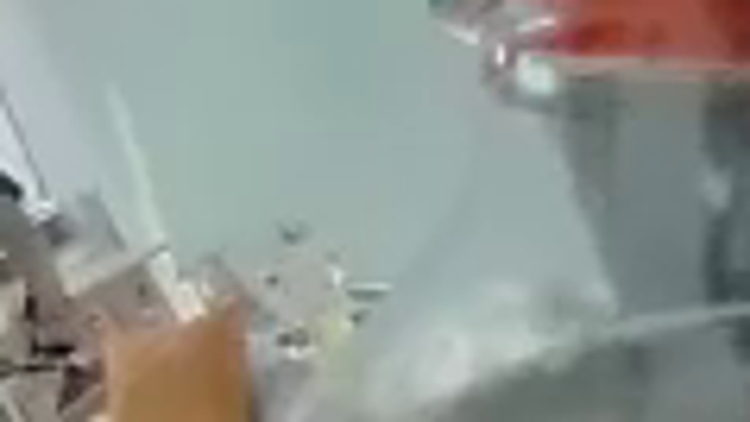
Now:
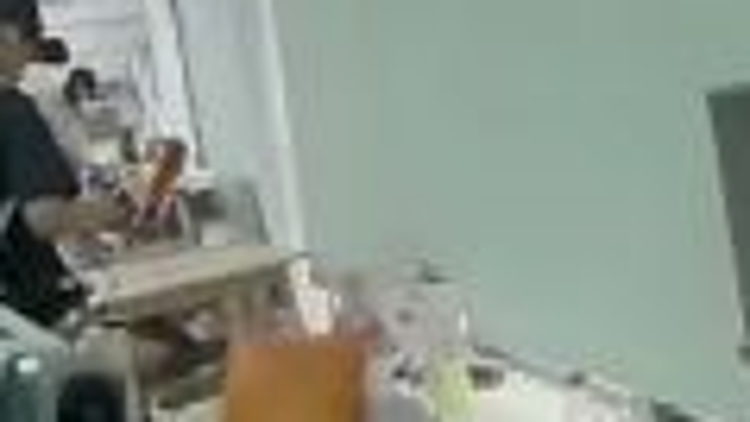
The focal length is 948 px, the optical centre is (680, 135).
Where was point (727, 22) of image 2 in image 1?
out of view
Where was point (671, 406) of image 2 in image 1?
hidden
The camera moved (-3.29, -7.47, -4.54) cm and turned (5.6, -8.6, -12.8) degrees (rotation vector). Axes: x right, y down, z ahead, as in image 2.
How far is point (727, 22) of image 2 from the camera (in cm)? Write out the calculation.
Same point in image 1: out of view, so can't triangulate
Depth by eye ≈ 128.9 cm
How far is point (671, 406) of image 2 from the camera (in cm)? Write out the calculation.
Same point in image 1: hidden, so can't triangulate
Depth by eye ≈ 167.1 cm
